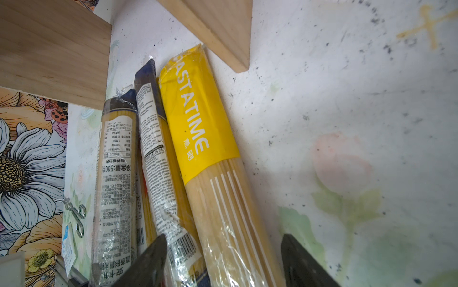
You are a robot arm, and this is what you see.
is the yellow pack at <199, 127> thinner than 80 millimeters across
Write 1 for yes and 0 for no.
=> 1
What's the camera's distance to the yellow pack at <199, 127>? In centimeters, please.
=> 15.6
